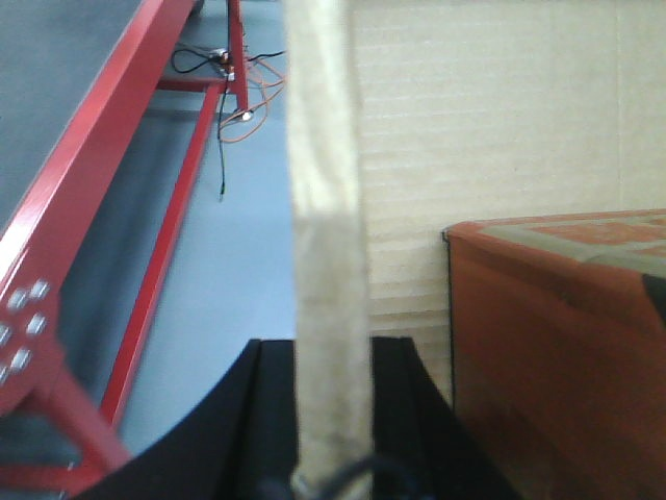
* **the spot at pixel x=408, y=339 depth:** 106 mm
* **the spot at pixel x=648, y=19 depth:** 252 mm
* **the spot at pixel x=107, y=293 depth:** 1082 mm
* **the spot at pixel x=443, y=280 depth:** 255 mm
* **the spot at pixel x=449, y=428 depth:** 79 mm
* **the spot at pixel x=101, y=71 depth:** 815 mm
